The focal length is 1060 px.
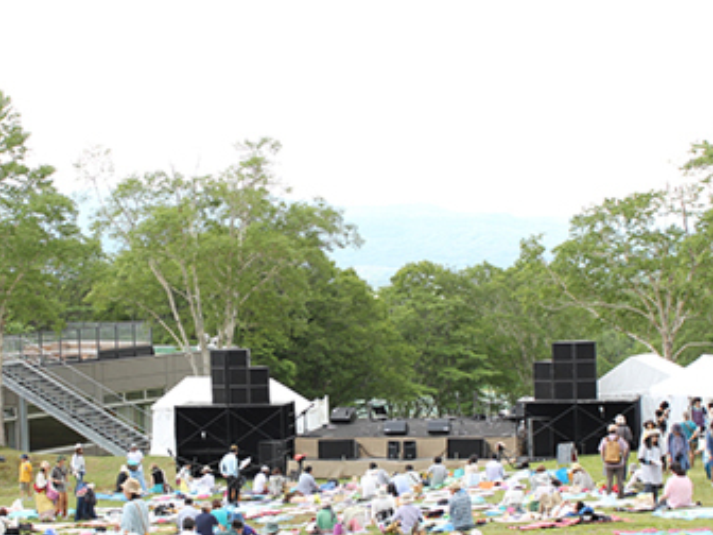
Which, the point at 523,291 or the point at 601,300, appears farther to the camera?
the point at 523,291

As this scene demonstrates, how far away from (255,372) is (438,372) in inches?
1241

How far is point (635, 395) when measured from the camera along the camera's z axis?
3212 cm

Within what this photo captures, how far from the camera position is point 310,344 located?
5284cm

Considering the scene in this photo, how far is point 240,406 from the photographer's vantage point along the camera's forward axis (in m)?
29.7

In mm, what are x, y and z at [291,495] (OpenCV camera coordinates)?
(-1431, 5033, 23264)

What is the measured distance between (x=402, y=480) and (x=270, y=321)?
77.7 feet

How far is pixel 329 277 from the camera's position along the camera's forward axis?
5327 centimetres

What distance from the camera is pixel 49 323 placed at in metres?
38.7

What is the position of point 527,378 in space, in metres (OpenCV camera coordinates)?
(9.90, 6.54, 63.07)

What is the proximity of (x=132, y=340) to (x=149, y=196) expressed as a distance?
6.27m

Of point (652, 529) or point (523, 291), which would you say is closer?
point (652, 529)

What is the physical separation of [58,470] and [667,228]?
29402 millimetres

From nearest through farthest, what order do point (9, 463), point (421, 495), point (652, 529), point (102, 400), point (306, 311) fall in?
point (652, 529) < point (421, 495) < point (9, 463) < point (102, 400) < point (306, 311)

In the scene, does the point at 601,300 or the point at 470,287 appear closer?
the point at 601,300

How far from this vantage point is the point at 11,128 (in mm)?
36150

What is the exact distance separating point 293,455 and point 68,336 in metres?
16.3

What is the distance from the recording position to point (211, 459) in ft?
98.5

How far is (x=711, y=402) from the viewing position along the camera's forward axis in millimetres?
29487

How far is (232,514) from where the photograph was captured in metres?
17.3

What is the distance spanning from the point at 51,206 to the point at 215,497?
15815mm

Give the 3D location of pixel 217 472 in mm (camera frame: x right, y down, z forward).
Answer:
(-3877, 5715, 29281)

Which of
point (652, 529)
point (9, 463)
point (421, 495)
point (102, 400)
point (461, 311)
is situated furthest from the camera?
point (461, 311)
